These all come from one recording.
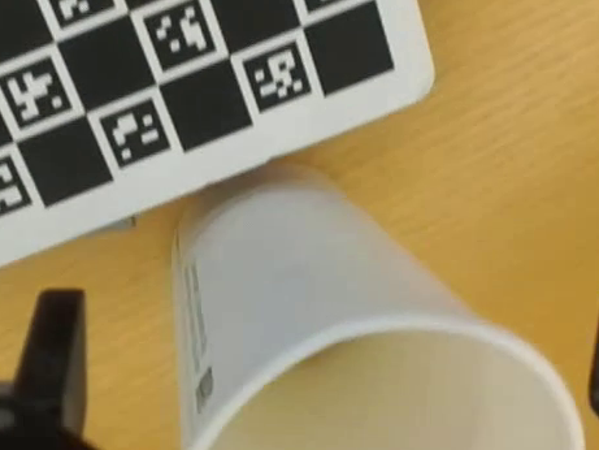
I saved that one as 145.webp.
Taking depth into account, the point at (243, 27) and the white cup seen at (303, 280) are 7.4 cm apart.
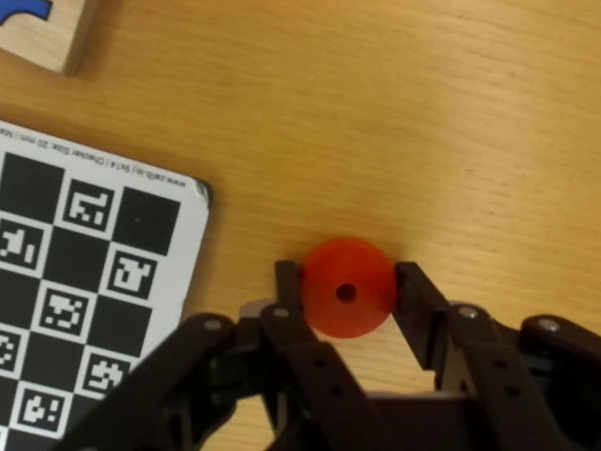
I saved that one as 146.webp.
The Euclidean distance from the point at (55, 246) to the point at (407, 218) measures 12.6 cm.
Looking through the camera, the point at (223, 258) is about 16.8 cm away.
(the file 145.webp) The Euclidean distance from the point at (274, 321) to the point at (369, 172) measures 11.0 cm.
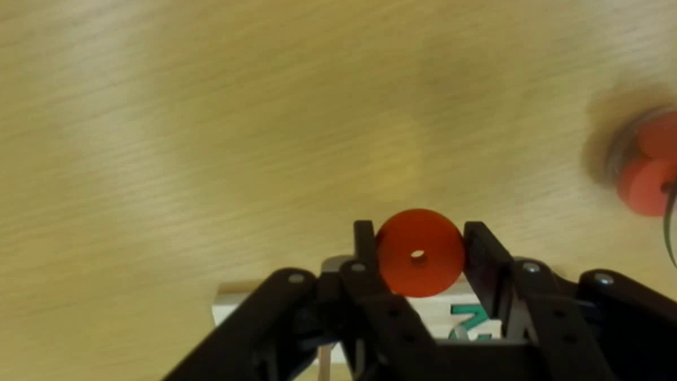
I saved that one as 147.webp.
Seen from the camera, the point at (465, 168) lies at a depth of 21.2 cm.
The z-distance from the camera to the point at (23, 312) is 26.4 cm.
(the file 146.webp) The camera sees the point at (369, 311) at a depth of 16.5 cm.
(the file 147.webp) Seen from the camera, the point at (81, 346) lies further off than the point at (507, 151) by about 7.1 cm.
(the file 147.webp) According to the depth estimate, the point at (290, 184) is 21.8 cm from the camera.
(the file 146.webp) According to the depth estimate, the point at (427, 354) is 14.1 cm from the camera.
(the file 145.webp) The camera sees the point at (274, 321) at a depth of 18.9 cm.
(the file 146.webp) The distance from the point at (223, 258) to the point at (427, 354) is 7.7 cm.
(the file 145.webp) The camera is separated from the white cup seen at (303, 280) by 20.2 cm.
